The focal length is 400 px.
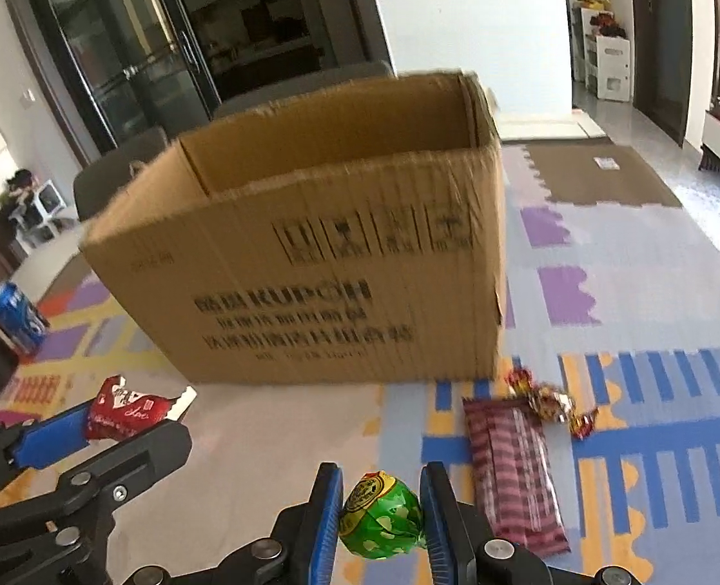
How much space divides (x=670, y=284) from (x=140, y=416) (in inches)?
13.75

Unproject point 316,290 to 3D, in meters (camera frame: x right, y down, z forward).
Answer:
(-0.021, -0.001, 0.191)

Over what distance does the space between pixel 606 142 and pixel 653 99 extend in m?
3.04

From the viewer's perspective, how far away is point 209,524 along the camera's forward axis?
0.20m

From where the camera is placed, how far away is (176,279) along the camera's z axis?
7.83 inches

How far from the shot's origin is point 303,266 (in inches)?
7.11

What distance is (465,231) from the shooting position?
0.501 ft

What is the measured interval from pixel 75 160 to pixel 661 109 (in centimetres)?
379.9

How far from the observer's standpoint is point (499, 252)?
0.531 ft

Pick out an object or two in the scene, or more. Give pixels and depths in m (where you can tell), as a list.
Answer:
- maroon striped snack bar (516, 476): 0.174 m
- cardboard box (310, 271): 0.182 m
- blue drink can (13, 309)
- colourful patterned cloth (664, 438): 0.167 m
- green wrapped candy (383, 515): 0.093 m
- red snack (130, 409): 0.124 m

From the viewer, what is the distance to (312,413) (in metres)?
0.24

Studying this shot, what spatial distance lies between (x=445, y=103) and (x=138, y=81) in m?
1.78

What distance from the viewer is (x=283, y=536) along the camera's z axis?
0.07m

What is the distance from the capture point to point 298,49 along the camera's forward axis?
2.83 m

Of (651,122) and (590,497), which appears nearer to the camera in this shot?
(590,497)

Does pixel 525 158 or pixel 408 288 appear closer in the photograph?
pixel 408 288

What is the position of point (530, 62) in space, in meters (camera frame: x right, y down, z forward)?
(0.536, -0.793, 1.073)

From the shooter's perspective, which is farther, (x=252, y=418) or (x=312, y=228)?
(x=252, y=418)
